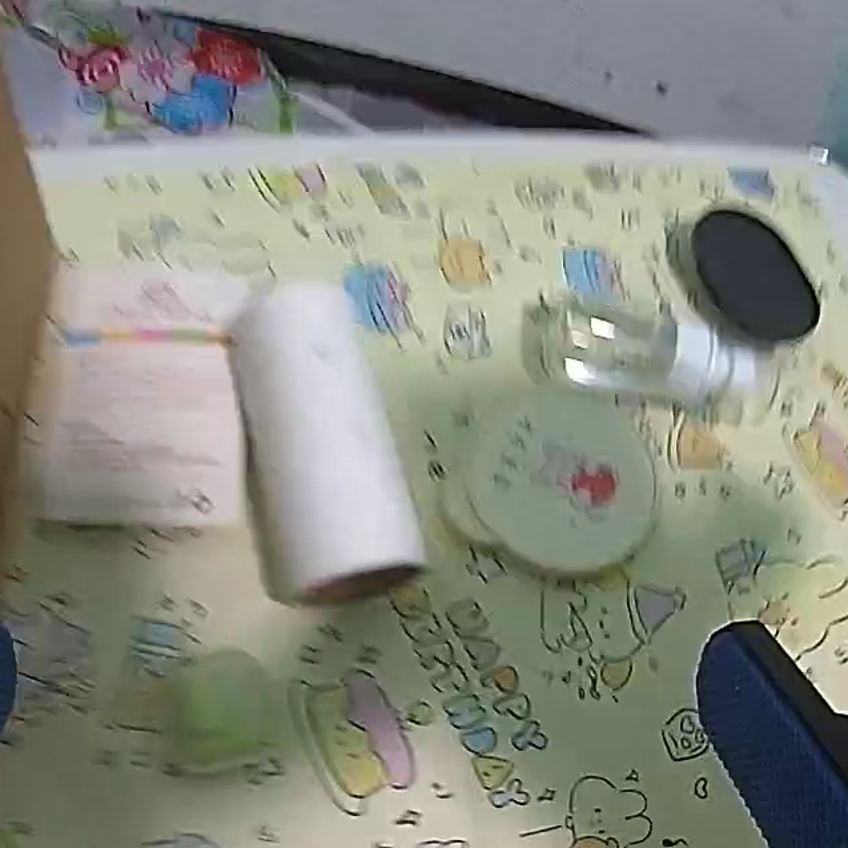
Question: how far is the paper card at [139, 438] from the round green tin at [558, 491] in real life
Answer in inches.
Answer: 6.1in

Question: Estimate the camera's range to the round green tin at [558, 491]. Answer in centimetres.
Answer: 29.4cm

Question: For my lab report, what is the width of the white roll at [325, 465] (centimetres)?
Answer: 5.2cm

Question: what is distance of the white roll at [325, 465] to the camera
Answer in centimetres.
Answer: 27.0cm

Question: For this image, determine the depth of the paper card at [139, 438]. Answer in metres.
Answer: 0.291m

